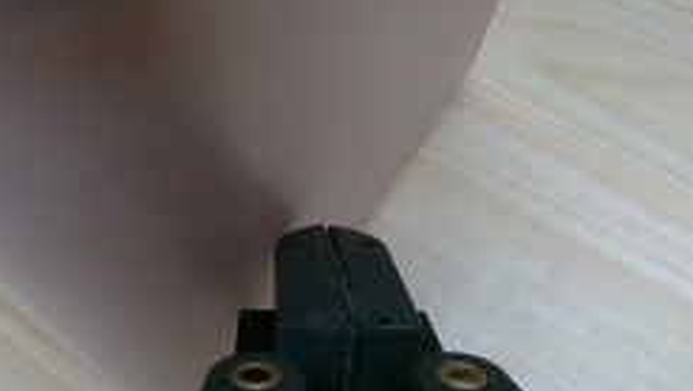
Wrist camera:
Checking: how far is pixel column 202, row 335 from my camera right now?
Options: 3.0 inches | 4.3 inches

4.3 inches

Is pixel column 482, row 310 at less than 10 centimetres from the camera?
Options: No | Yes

No

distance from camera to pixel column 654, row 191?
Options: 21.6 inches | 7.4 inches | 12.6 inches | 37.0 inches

7.4 inches

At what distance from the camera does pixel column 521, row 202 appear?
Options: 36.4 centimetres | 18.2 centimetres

18.2 centimetres

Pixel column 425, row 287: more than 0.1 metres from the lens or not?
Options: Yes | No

Yes

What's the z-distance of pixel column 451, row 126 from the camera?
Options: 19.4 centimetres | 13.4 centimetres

19.4 centimetres

